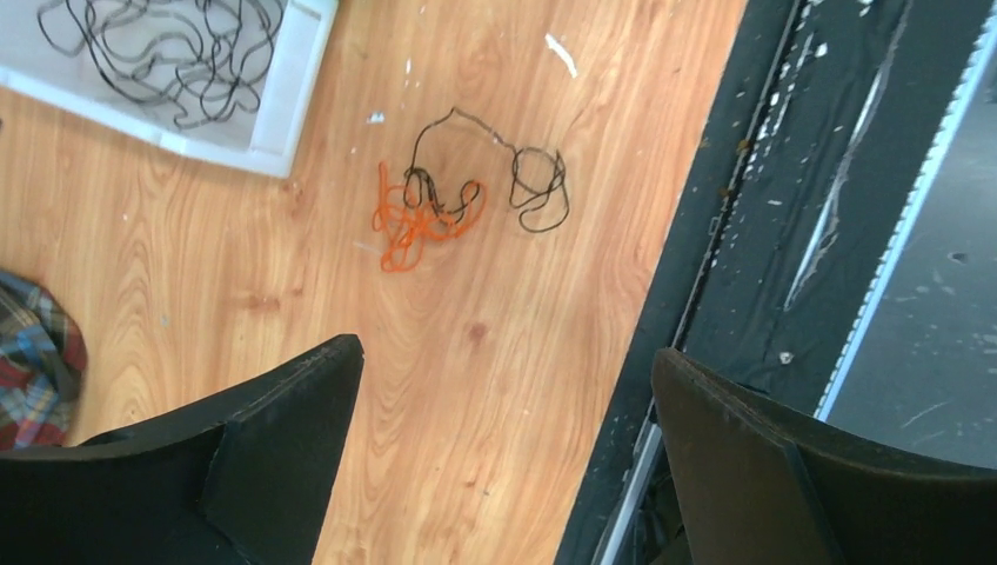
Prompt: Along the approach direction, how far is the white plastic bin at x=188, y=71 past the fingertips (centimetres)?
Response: 25.3 cm

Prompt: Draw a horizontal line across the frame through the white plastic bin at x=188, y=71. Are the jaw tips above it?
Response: no

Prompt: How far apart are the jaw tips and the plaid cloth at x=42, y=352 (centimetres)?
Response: 42.7 cm

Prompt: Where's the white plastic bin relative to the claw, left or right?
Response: left

